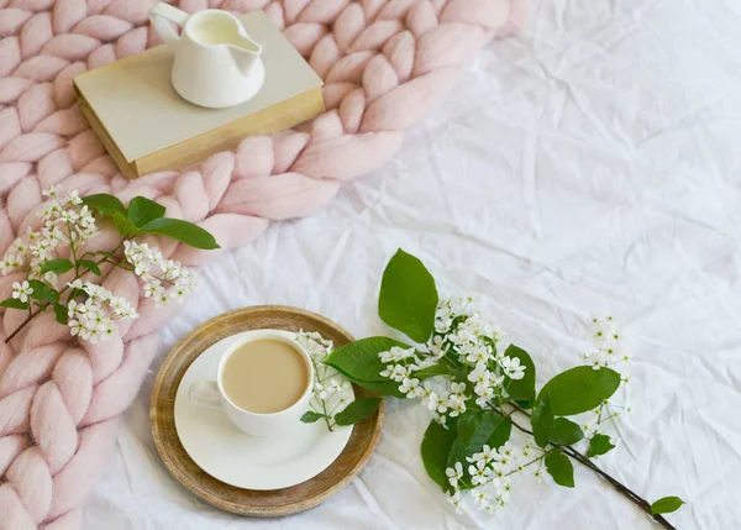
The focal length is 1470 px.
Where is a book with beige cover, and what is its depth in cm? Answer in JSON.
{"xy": [185, 125], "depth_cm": 133.4}
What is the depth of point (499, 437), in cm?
120.3
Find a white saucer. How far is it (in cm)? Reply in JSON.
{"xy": [247, 449], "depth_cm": 119.9}
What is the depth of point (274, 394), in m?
1.179
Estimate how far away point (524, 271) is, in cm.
132.4
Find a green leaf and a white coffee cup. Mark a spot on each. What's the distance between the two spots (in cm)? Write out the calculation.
Green leaf: pixel (408, 297), depth: about 125.9 cm
White coffee cup: pixel (247, 416), depth: about 116.6 cm
Gap in the image plane: about 16.0 cm
Depth gap = 125.9 - 116.6 = 9.3 cm
Distance = sqrt(gap in the image plane^2 + depth gap^2) = sqrt(16.0^2 + 9.3^2) = 18.5 cm
